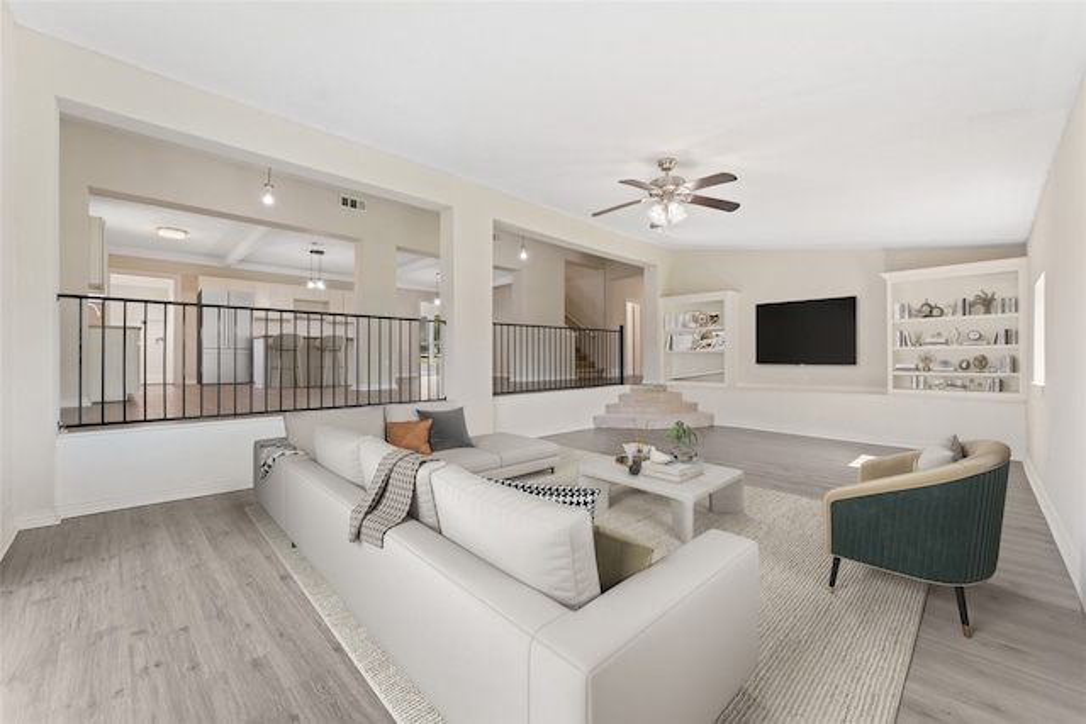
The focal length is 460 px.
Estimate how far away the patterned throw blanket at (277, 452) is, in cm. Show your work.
Endpoints: (257, 478), (303, 450)
Physical size: about 38.0 cm
Size in pixels = sqrt((303 - 257)^2 + (478 - 450)^2) = 54 px
Distance = focal length * physical size / size in pixels = 460 * 38.0 / 54 = 323.7 cm
